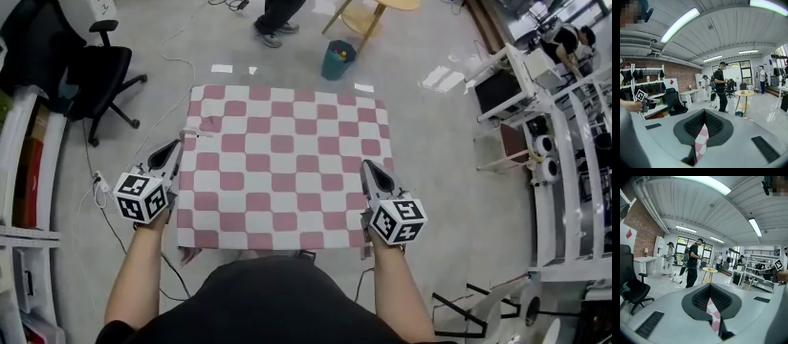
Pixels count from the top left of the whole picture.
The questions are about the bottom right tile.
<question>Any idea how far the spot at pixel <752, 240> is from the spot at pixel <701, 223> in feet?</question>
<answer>13.2</answer>
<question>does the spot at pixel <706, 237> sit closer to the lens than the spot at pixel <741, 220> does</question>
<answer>No.</answer>
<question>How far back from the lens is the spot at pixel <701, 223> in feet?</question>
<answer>8.9</answer>
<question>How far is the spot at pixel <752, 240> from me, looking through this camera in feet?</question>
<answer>9.2</answer>
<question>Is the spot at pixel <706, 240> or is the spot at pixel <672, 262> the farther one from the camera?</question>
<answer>spot at pixel <706, 240></answer>
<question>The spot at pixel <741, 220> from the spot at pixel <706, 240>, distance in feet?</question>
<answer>13.9</answer>
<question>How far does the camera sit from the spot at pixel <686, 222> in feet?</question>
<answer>8.4</answer>
